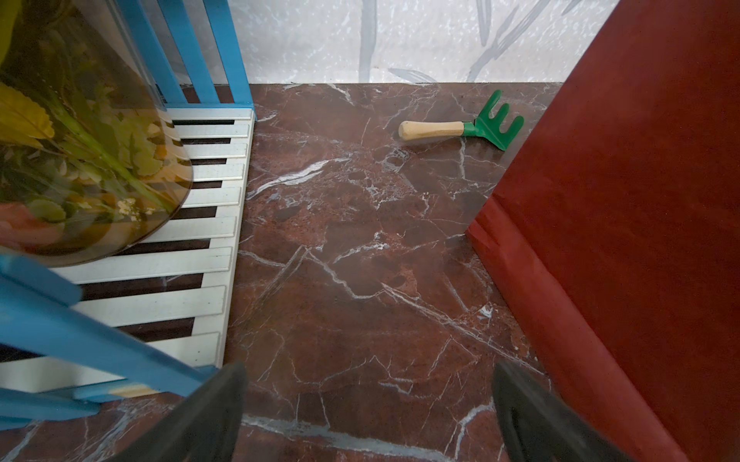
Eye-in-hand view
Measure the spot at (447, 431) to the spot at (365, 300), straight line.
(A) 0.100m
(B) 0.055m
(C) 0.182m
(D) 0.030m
A
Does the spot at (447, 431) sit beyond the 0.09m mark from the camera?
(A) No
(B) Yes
B
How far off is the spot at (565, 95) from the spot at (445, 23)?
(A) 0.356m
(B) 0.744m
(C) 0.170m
A
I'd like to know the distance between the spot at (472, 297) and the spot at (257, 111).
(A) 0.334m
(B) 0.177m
A
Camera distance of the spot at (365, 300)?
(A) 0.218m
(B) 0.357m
A
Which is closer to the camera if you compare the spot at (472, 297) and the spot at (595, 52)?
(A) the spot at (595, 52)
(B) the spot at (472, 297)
A
